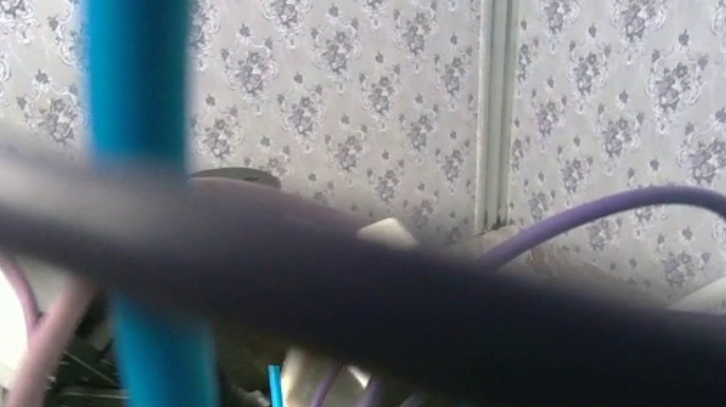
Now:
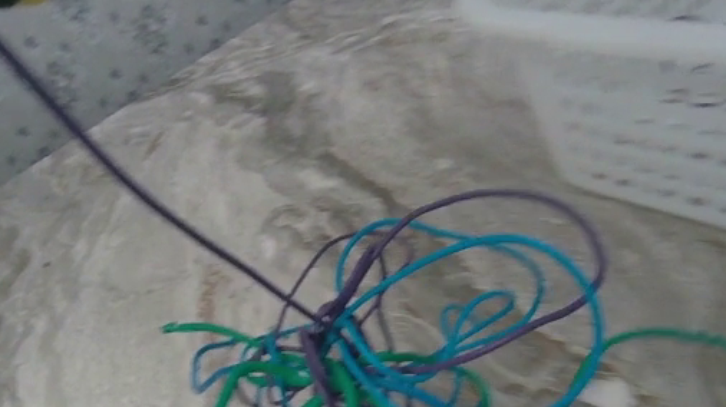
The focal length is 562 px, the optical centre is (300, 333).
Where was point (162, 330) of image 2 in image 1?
out of view
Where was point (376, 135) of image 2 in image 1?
out of view
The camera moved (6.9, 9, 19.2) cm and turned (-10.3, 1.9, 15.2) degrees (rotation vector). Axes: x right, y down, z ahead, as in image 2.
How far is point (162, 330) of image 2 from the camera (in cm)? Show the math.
Match in image 1: out of view, so can't triangulate
Depth ≈ 32.2 cm
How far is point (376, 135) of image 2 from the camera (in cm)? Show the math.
Match in image 1: out of view, so can't triangulate
Depth ≈ 37.8 cm
